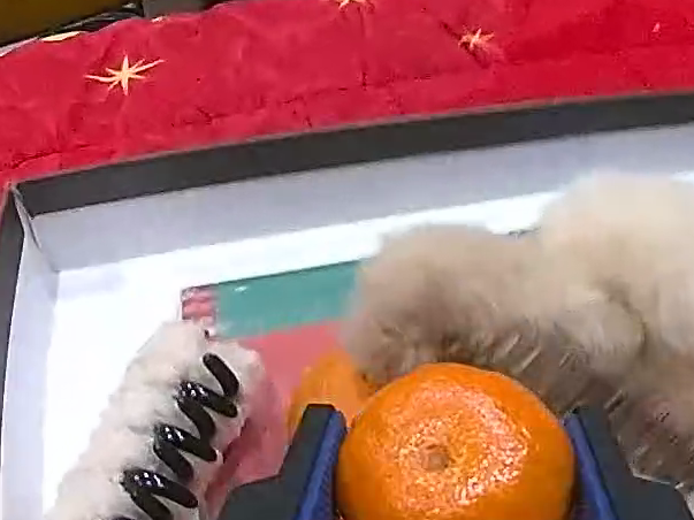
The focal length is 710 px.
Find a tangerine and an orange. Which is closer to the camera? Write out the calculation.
Tangerine: at (330, 377), depth ~ 14.6 cm
Orange: at (458, 471), depth ~ 9.9 cm
Comparison: 9.9 < 14.6
Closer to the camera: orange
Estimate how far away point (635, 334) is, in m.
0.137
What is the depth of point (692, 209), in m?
0.145
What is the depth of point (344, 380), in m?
0.144
